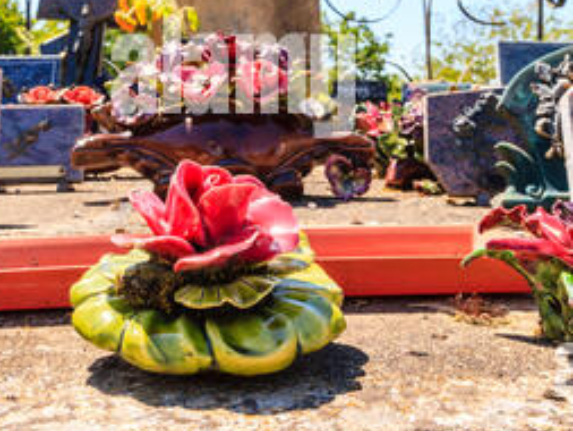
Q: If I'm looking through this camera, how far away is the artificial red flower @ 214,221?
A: About 90.7 centimeters.
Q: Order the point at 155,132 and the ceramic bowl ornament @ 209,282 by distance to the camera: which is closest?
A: The ceramic bowl ornament @ 209,282.
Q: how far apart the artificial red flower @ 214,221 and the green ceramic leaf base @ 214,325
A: About 8.3 centimeters.
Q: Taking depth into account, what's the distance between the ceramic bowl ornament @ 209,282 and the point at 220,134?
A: About 113.2 centimeters.
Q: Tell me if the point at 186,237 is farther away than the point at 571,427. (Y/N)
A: Y.
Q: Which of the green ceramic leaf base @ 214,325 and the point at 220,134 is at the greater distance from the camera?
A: The point at 220,134.
